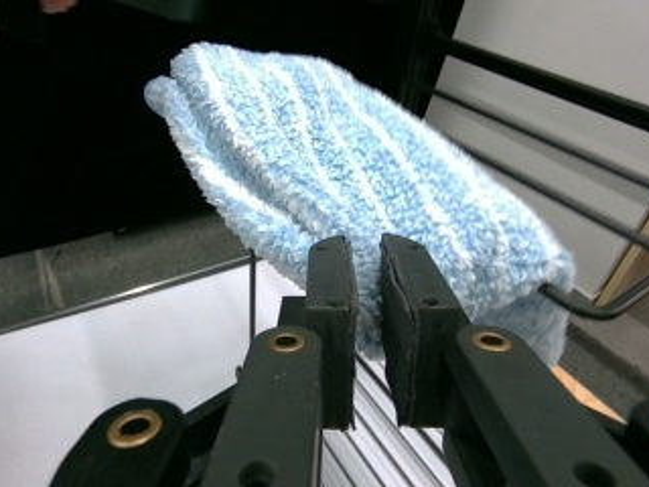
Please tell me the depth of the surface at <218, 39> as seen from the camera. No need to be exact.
Depth: 119 centimeters.
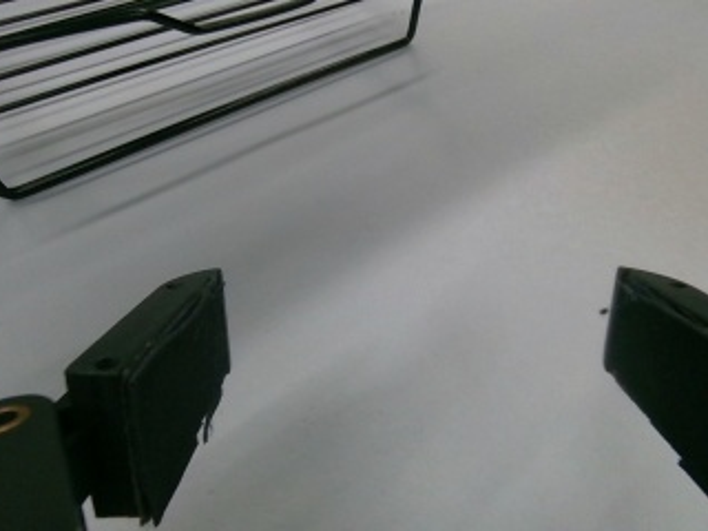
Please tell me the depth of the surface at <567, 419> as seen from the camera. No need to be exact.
Depth: 13 centimeters.
